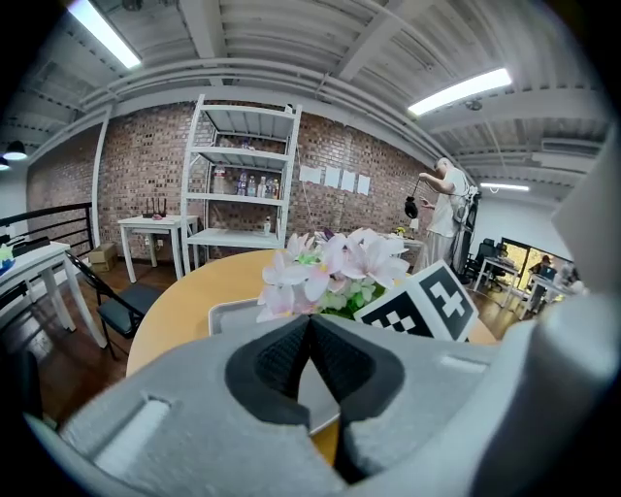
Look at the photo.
Between point <376, 149> and point <389, 224>, the object deeper in the scene is point <389, 224>.
The estimated depth of point <264, 195> from the camera is 1.36 m.
Of point <269, 201> and point <352, 130>, the one nearer the lens is point <269, 201>.
Comparing point <338, 146> with point <221, 264>, the nearer to the camera is point <221, 264>.
